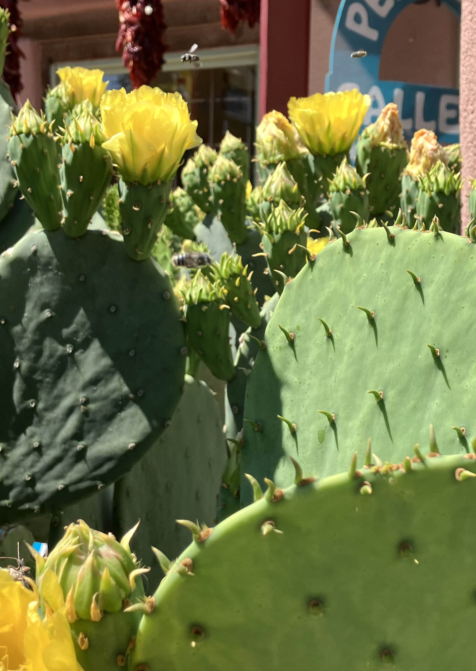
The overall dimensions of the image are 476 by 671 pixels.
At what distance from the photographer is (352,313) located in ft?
2.94

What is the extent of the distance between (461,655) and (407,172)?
1040mm

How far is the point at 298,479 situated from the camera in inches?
22.0

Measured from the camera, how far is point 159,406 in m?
1.14

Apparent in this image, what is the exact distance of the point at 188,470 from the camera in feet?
4.66

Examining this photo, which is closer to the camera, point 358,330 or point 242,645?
point 242,645

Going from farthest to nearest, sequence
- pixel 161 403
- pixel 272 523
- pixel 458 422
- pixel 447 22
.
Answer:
pixel 447 22, pixel 161 403, pixel 458 422, pixel 272 523

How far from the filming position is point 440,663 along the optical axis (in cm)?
57

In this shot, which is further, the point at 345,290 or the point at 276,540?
the point at 345,290

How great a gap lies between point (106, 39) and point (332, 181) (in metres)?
3.87

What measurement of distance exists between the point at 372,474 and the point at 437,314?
12.6 inches

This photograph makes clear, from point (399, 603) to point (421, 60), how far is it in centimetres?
312

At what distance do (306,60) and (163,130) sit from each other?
7.28 ft

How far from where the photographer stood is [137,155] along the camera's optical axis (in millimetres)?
1015

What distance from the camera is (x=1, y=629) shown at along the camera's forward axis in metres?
0.47

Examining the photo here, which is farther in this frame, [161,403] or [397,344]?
[161,403]

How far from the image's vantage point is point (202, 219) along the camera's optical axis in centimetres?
222

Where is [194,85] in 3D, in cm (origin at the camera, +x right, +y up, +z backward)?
(-22, 128, -479)

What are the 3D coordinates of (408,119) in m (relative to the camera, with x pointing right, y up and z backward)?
(0.56, 0.72, -3.08)

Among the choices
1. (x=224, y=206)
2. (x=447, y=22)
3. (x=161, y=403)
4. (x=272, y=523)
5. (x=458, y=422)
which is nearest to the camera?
(x=272, y=523)

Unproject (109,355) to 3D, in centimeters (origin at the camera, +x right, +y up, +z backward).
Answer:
(-16, -2, -117)

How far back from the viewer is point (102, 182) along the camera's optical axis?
1.13m

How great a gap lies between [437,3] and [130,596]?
120 inches
